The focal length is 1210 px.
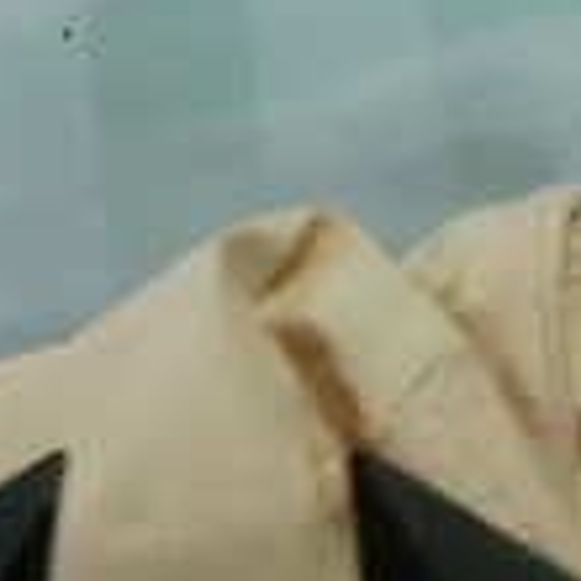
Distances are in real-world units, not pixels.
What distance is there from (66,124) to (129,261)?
41 millimetres

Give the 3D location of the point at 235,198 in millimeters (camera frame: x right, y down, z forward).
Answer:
(-12, -20, 267)

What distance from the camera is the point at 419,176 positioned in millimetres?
252

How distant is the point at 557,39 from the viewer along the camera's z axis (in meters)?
0.250

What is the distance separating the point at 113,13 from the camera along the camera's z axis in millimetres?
290

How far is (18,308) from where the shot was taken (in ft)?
0.911

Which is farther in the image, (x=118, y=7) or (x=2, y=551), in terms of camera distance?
(x=118, y=7)

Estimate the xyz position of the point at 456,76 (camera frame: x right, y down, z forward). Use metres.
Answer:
(0.035, -0.045, 0.256)

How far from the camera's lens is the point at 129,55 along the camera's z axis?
286 millimetres

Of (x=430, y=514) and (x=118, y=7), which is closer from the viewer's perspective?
(x=430, y=514)

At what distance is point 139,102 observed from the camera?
0.922 ft

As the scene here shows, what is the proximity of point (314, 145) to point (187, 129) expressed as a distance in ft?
0.103

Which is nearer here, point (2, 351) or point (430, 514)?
point (430, 514)

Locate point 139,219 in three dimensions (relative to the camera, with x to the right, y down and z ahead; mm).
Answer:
(-34, -16, 273)

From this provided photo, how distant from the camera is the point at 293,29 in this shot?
272 millimetres

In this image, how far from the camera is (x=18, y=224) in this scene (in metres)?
0.284

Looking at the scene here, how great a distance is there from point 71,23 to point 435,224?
10.8 centimetres

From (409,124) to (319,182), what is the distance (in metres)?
0.023

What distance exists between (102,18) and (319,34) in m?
0.057

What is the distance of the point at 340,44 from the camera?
267mm
